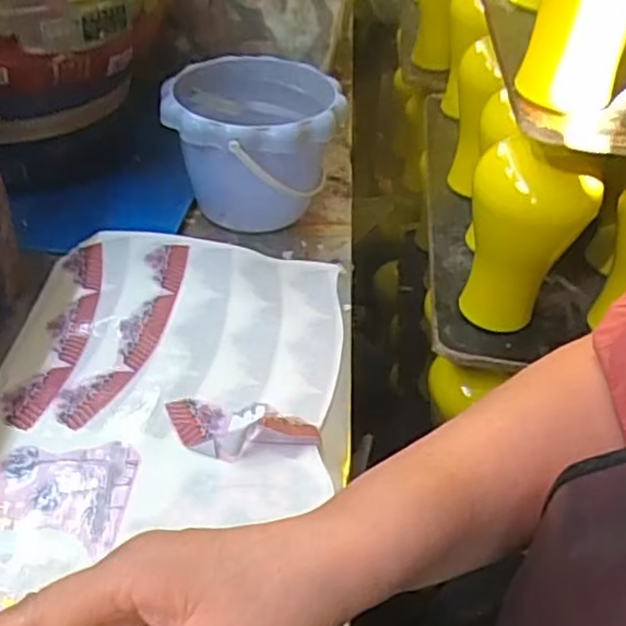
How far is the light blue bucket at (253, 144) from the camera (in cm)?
64.3
